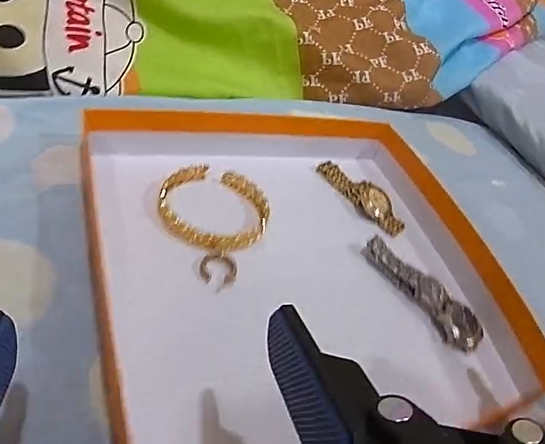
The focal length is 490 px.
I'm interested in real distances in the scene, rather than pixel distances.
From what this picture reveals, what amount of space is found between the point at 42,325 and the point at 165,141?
13.2 centimetres

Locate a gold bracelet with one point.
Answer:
(211, 202)

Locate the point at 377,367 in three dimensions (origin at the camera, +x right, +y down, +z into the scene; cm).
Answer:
(5.2, 6.7, 21.7)

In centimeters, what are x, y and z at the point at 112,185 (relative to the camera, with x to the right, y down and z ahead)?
(-8.5, -1.9, 24.7)

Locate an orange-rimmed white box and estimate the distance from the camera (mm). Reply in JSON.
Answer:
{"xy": [109, 306], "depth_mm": 164}

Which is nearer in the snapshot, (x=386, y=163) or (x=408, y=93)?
(x=386, y=163)

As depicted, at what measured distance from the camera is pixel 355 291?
247mm

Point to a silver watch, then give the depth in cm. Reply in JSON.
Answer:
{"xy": [428, 295], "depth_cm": 24.9}

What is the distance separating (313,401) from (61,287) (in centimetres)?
14.2

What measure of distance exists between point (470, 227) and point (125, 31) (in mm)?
290

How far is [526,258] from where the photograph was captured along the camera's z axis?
1.043 feet

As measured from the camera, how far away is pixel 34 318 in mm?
178

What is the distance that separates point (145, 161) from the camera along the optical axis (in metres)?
0.267

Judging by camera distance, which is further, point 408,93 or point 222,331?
point 408,93

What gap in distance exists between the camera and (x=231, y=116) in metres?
0.280

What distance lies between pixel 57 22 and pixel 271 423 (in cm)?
30.6

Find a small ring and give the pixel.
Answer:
[218,269]

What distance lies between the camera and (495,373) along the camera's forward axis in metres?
0.234

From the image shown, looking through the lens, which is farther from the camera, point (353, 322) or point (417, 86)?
point (417, 86)

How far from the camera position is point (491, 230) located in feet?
1.080

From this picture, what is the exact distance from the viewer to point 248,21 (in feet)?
1.252

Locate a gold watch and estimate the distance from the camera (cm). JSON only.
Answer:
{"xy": [361, 196], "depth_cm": 29.5}
